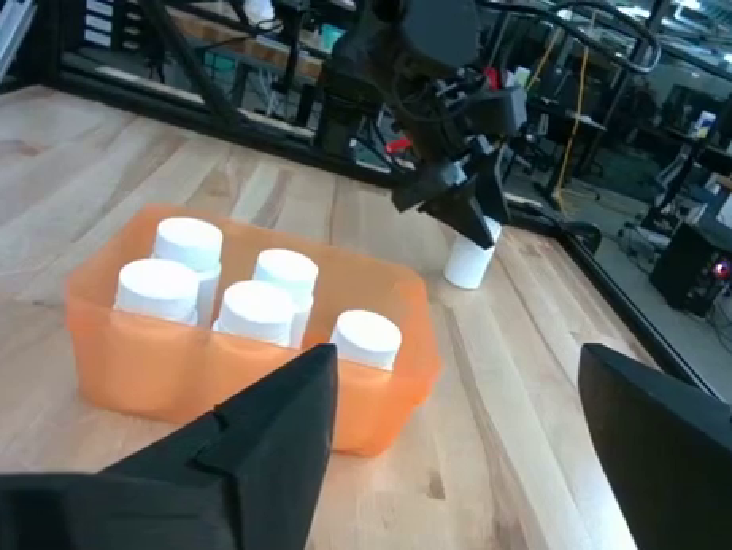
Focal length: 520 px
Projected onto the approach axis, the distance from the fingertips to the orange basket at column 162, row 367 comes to 12 centimetres.
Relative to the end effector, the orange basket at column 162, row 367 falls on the left.
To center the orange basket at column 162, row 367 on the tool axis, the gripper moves 13 centimetres left and 7 centimetres down.
